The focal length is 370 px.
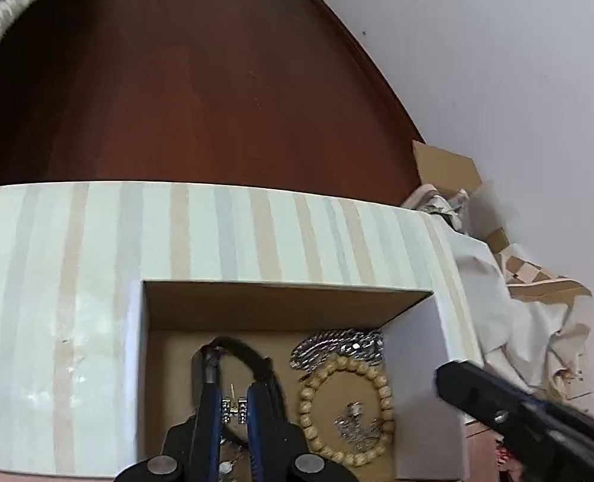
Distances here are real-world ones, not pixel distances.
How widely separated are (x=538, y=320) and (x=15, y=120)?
4.546ft

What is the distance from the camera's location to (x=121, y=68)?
1.033m

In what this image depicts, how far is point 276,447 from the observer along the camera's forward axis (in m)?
0.080

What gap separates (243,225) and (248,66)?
1.149 meters

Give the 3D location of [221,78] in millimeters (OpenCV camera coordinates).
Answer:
(-233, -564, 1144)

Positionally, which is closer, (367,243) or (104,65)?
(367,243)

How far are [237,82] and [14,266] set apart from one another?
1105mm

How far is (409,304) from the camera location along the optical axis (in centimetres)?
23.4

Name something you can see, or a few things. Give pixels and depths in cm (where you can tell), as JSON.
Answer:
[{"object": "open white cardboard box", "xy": [425, 370], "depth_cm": 21.6}, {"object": "small silver pendant", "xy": [357, 423], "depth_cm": 22.9}, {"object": "silver chain", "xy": [339, 346]}, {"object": "small silver earring", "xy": [235, 410], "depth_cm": 21.1}, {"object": "striped cloth", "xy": [2, 322], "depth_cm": 18.0}]

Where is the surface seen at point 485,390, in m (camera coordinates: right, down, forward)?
(0.083, 0.058, 0.132)

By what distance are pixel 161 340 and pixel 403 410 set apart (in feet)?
0.566

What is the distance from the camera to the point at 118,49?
109.7 centimetres

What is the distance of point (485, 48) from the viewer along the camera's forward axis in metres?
0.859

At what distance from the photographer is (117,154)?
832 millimetres

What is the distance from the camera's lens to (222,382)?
0.215 m

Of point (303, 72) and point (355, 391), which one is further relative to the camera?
point (303, 72)

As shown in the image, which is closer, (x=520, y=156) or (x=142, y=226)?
(x=142, y=226)

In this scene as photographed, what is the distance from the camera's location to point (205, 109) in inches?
40.35
